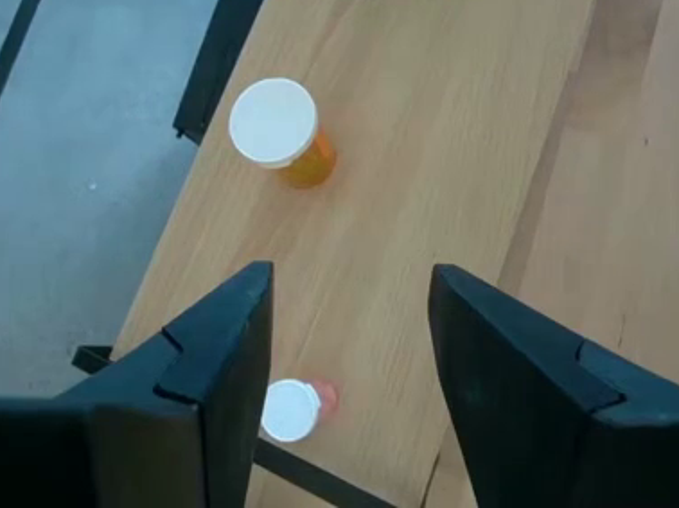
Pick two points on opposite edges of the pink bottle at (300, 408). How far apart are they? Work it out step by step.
Actual span ≈ 2.4 cm
Edge pixels: (300, 381), (300, 438)
Span in the image = 438 - 381 = 57 px
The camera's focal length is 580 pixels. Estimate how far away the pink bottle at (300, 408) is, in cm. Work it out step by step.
Distance from the camera = focal length * actual span / span in the image = 580 * 2.4 / 57 = 24.4 cm
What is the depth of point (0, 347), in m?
1.375
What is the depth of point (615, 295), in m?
0.421
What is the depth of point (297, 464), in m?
0.306
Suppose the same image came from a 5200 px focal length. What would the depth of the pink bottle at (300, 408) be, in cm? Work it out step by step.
Distance from the camera = focal length * actual span / span in the image = 5200 * 2.4 / 57 = 218.9 cm
